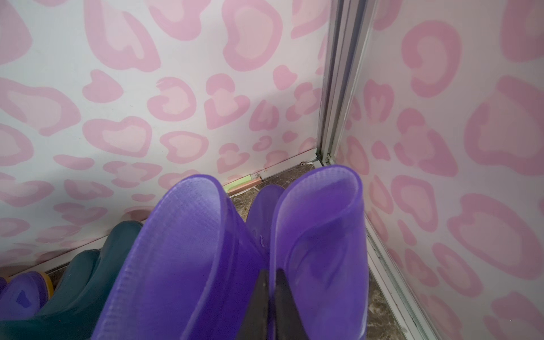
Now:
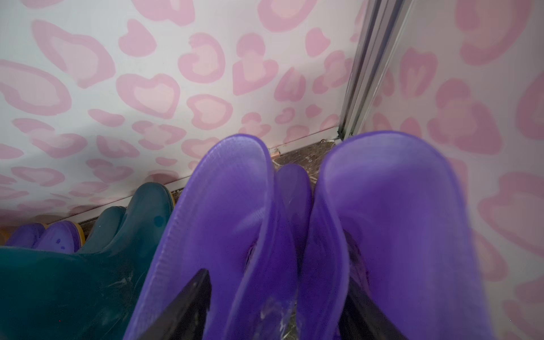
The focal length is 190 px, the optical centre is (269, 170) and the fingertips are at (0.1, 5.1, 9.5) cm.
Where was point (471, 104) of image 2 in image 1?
[427, 131]
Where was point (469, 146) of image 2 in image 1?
[431, 168]
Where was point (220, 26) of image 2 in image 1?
[187, 69]
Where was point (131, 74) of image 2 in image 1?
[98, 119]
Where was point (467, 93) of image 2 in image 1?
[422, 121]
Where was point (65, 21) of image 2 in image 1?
[23, 76]
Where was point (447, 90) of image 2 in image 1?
[406, 118]
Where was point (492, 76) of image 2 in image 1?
[440, 107]
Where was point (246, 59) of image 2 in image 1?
[217, 96]
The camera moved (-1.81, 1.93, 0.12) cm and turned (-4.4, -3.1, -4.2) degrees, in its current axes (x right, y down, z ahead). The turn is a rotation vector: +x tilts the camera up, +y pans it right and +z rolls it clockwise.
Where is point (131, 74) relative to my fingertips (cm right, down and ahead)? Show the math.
In image 1: (98, 119)
Lens distortion: small, but non-square pixels can throw off triangulation
Estimated depth ≈ 22.5 cm
Right of the camera ≈ -16.4 cm
Down from the camera ≈ -10.7 cm
From the fingertips = (right, down, depth) - fingertips = (-16.4, -10.7, 22.5) - (0.1, 5.1, 9.5) = (-16.5, -15.8, 13.0) cm
Between the fingers? no
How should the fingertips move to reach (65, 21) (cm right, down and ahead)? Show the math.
In image 1: (23, 76)
Lens distortion: small, but non-square pixels can throw off triangulation
Estimated depth ≈ 17.3 cm
Right of the camera ≈ -18.6 cm
Down from the camera ≈ -12.7 cm
From the fingertips = (right, down, depth) - fingertips = (-18.6, -12.7, 17.3) - (0.1, 5.1, 9.5) = (-18.7, -17.8, 7.8) cm
Between the fingers? no
